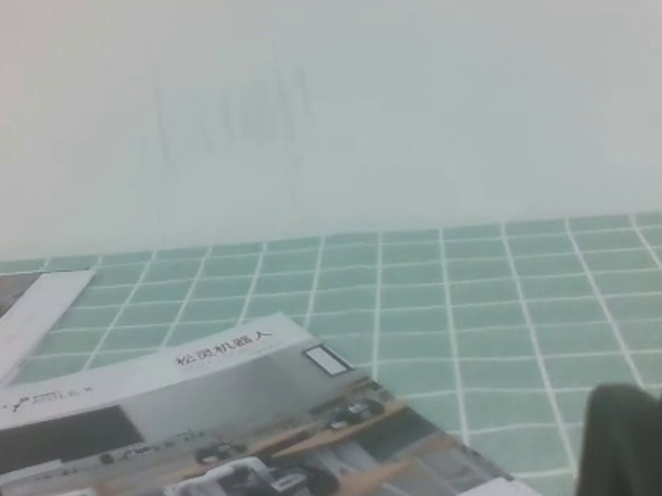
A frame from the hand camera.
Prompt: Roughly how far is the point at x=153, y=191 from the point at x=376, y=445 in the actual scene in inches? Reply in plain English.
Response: About 16 in apart.

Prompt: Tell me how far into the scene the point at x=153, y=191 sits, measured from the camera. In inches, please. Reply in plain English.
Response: Estimated at 32 in.

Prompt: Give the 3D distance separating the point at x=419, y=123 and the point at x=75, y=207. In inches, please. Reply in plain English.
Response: About 12 in apart.

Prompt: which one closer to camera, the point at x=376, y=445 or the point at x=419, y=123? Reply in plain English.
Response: It looks like the point at x=376, y=445 is nearer.

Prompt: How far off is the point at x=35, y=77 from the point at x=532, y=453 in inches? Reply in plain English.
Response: approx 20 in

